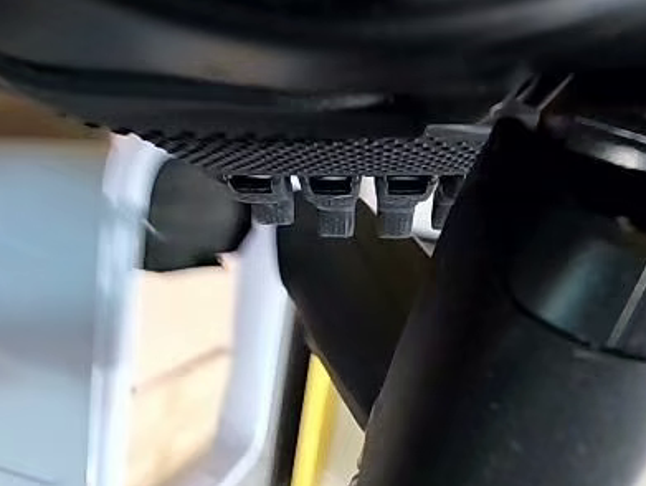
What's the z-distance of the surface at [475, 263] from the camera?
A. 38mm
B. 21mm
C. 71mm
C.
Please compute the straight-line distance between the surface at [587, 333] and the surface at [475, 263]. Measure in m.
0.018m.
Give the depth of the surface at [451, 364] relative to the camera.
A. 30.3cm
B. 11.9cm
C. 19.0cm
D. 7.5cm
D.
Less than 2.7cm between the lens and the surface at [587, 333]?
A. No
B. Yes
A.
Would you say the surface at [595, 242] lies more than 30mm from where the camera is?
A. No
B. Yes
B.
